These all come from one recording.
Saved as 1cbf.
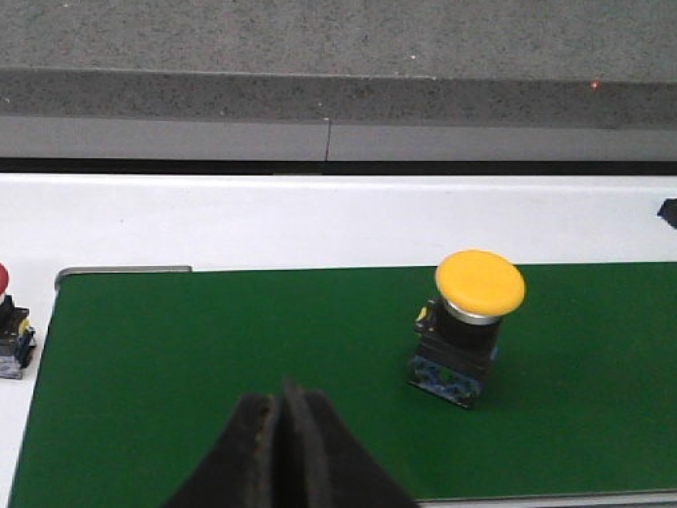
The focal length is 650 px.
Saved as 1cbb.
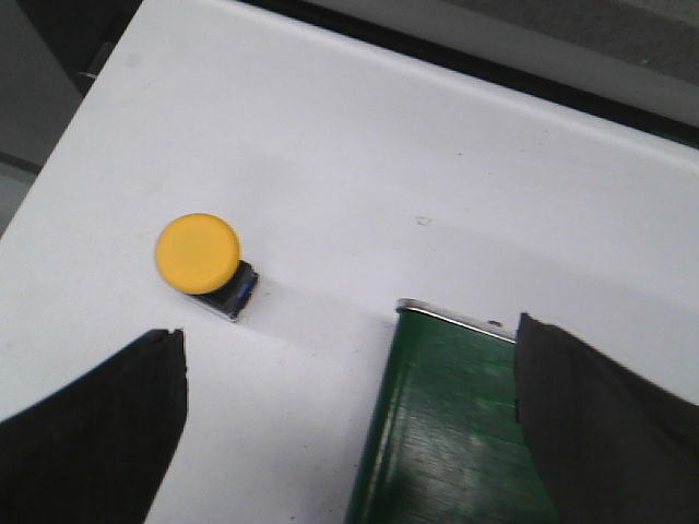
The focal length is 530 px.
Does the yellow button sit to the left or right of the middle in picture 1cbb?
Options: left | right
left
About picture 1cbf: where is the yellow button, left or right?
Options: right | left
right
